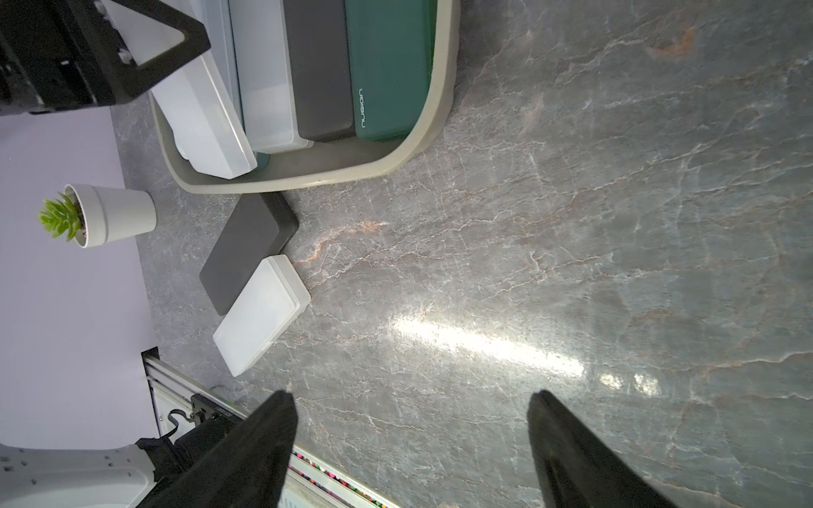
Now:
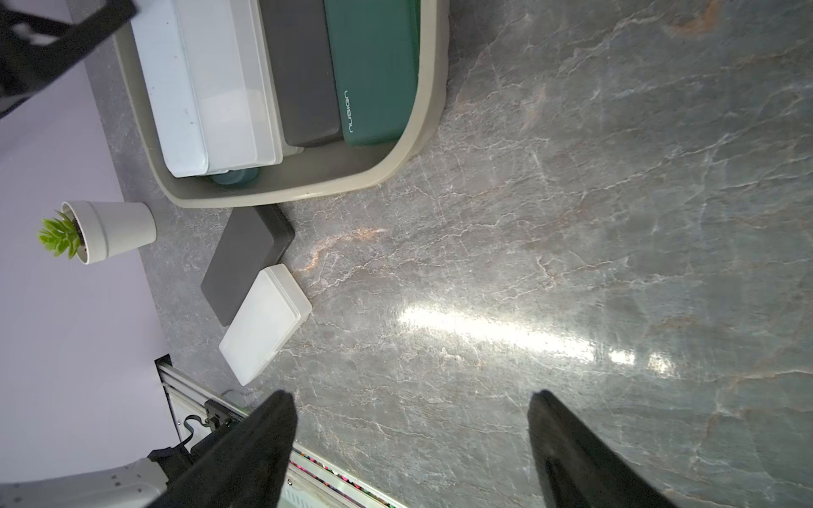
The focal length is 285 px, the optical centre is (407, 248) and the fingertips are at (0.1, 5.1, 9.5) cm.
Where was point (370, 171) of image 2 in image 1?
[378, 161]
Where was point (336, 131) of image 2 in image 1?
[348, 126]
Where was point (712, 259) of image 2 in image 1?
[687, 256]
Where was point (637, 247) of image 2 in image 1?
[621, 243]
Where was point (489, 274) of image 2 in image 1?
[485, 267]
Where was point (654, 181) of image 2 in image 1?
[637, 183]
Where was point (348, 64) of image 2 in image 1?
[365, 65]
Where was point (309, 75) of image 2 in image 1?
[327, 73]
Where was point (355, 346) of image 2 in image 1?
[352, 338]
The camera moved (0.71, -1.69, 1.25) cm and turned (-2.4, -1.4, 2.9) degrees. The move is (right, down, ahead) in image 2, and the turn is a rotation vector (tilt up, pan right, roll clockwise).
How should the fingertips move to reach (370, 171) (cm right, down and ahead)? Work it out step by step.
In image 1: (378, 161)
Lens distortion: small, but non-square pixels can throw off triangulation
Depth ~ 17.0 cm
Right of the camera ~ -2.2 cm
Down from the camera ~ -4.3 cm
Offset = (right, down, depth) - fingertips = (-2.2, -4.3, 17.0) - (0.1, 5.1, 9.5) = (-2.3, -9.4, 7.5) cm
Would closing now pinch that exact spot? no
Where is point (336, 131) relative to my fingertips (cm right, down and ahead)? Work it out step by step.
In image 1: (348, 126)
Lens distortion: small, but non-square pixels can throw off triangulation
Depth ~ 21.7 cm
Right of the camera ~ -5.4 cm
Down from the camera ~ -8.3 cm
Offset = (right, down, depth) - fingertips = (-5.4, -8.3, 21.7) - (0.1, 5.1, 9.5) = (-5.5, -13.4, 12.2) cm
Would closing now pinch that exact spot? no
